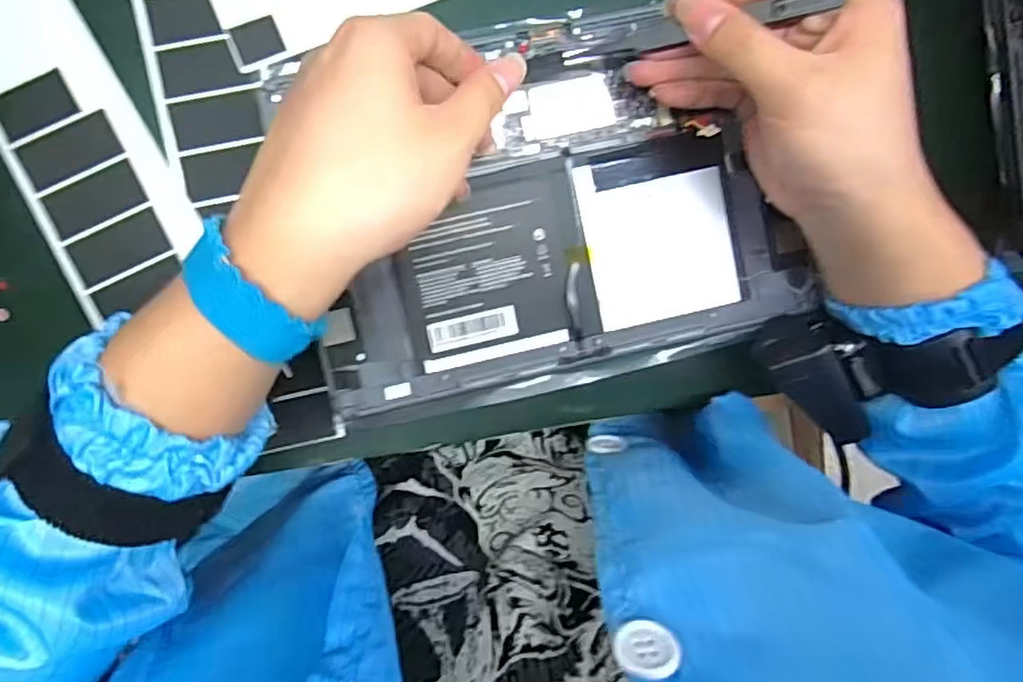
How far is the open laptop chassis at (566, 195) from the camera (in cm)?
31.6
